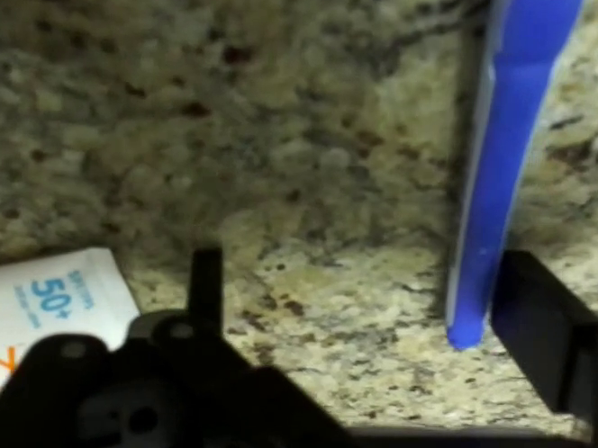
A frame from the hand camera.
### is the point at x=303, y=228 behind the blue toothbrush at x=506, y=142 depth-wise
Yep.

### is the point at x=213, y=210 behind the point at x=494, y=297 depth-wise
Nope.

### is the point at x=6, y=236 behind the point at x=511, y=68 depth-wise
Yep.

### is the point at x=77, y=329 behind the point at x=449, y=136 depth-wise
Yep.

### Give me the range from the camera to the counter at x=47, y=87. Give it in inches.
The depth is 5 in.

### The blue toothbrush at x=506, y=142 is how far from the counter at x=47, y=87 in inches?
That's roughly 3 in.

### Quick check: how far is the point at x=449, y=136 from the point at x=77, y=329 in inches?
roughly 4 in

